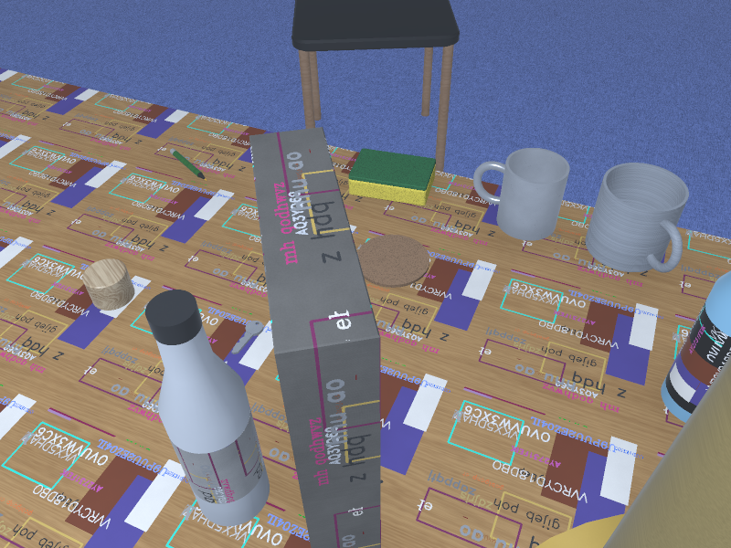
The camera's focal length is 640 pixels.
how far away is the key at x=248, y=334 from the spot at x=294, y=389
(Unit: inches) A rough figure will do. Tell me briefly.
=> The 3D distance between the spot at x=294, y=389 and the key at x=248, y=334 comes to 14 inches.
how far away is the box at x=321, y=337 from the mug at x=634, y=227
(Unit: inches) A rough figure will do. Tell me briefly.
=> The 3D distance between the mug at x=634, y=227 and the box at x=321, y=337 comes to 19 inches.
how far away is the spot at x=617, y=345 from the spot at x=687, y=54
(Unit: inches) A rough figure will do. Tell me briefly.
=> The 3D distance between the spot at x=687, y=54 and the spot at x=617, y=345 comes to 92 inches.
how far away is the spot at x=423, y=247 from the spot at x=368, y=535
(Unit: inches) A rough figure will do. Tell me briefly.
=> The 3D distance between the spot at x=368, y=535 and the spot at x=423, y=247 comes to 15 inches.
